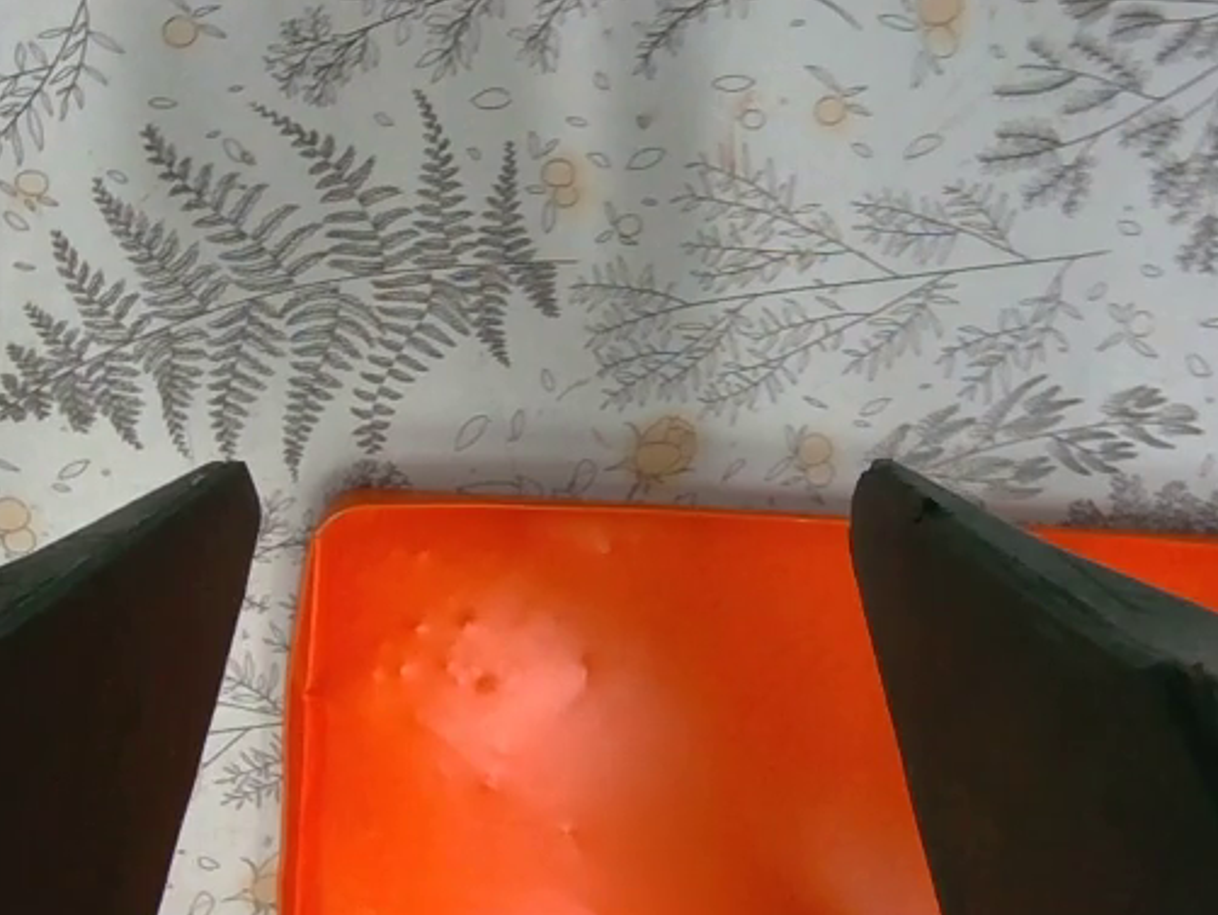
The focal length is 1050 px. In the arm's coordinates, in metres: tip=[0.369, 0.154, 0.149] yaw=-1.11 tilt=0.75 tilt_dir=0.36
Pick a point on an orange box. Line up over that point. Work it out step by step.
Orange box: at (590, 726)
Going straight down, the gripper lands at: (505, 354)
Error right in the picture ≈ 0.024 m
Error up in the picture ≈ -0.112 m
Picture right, in the arm's axes = (cos(yaw), sin(yaw)) = (cos(-1.11), sin(-1.11)) = (0.445, -0.896)
Picture up, in the arm's axes = (-sin(yaw), cos(yaw)) = (0.896, 0.445)
Move = error right × picture right + error up × picture up = 0.024 × (0.445, -0.896) + (-0.112) × (0.896, 0.445) = (-0.090, -0.071) m
Goal = tip + move = (0.369, 0.154) + (-0.090, -0.071) = (0.279, 0.083) m
Length of the move = √((-0.090)² + (-0.071)²) = 0.115 m
Lined up to begin with (within 0.02 m)? 0.115 ≥ 0.02, so no
